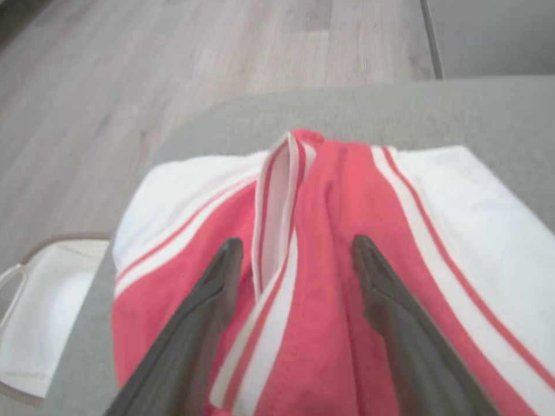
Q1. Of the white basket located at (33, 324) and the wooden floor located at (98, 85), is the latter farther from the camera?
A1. Yes.

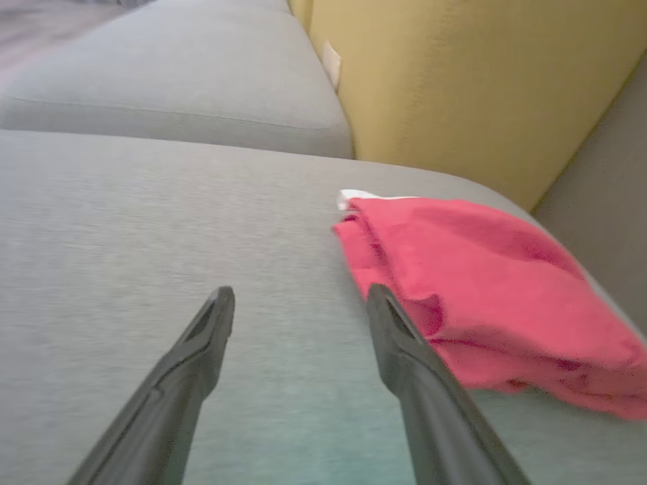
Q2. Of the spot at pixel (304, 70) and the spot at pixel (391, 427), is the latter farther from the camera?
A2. No.

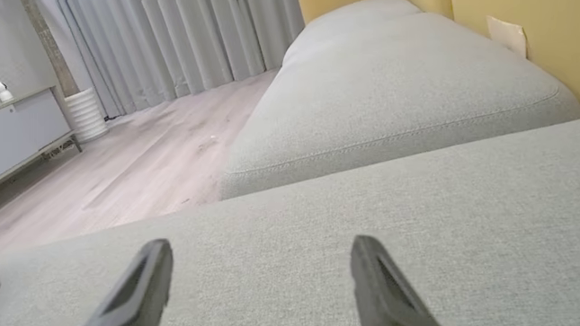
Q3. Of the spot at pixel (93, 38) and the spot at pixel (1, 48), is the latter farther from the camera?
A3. No.

